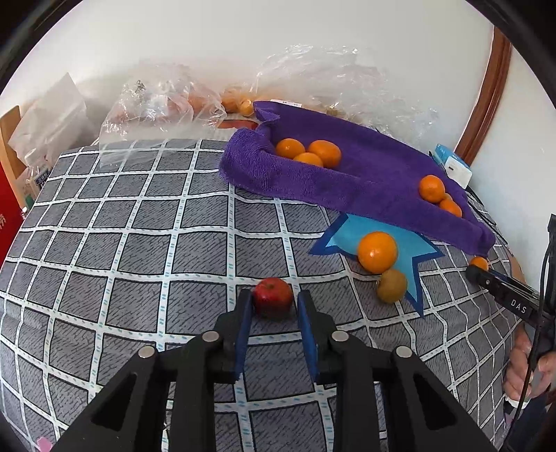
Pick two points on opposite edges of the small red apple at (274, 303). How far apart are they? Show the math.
True size ≈ 2.5 cm
Opposite edges: (269, 277), (277, 319)
Size in the image = √((277 - 269)² + (319 - 277)²) = 43 px
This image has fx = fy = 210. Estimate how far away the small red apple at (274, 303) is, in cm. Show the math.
Depth = focal length × true size / size in the image = 210 × 2.5 / 43 = 12.2 cm
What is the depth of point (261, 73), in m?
0.305
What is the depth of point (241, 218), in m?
0.165
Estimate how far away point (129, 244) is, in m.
0.130
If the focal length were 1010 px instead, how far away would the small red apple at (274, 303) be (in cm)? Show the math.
Depth = focal length × true size / size in the image = 1010 × 2.5 / 43 = 58.7 cm
